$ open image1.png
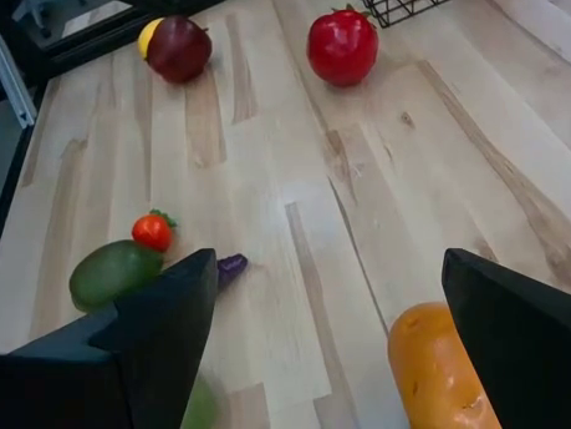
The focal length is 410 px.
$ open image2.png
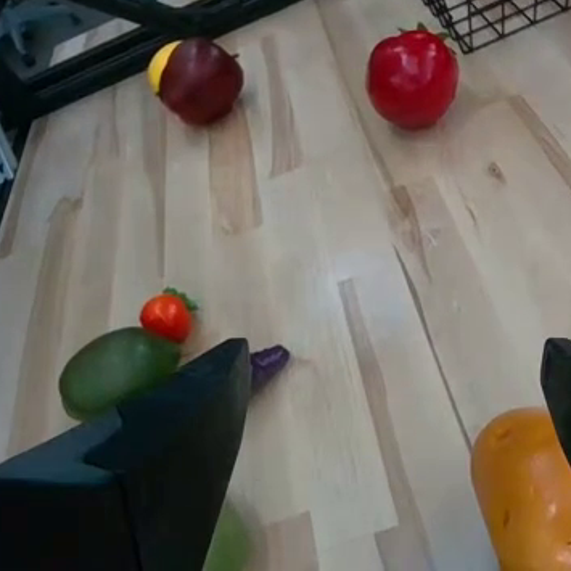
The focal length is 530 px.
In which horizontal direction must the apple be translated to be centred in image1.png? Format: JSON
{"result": "right"}
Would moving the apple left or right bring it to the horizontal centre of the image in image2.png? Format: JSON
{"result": "right"}
